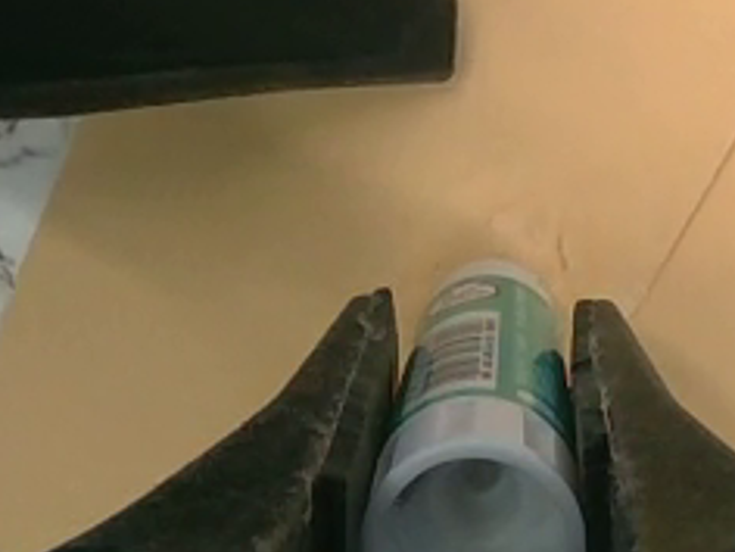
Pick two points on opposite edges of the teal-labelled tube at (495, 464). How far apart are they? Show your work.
Real size ~ 1.7 cm
Edges: (378, 464), (574, 464)
Apparent size = 574 - 378 = 196 px
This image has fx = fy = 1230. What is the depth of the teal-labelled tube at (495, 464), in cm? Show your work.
Distance = focal length * real size / apparent size = 1230 * 1.7 / 196 = 10.7 cm
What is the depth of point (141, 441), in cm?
17.8
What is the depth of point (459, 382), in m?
0.12
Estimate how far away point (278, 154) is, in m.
0.18
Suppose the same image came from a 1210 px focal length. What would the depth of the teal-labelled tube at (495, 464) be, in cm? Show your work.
Distance = focal length * real size / apparent size = 1210 * 1.7 / 196 = 10.5 cm
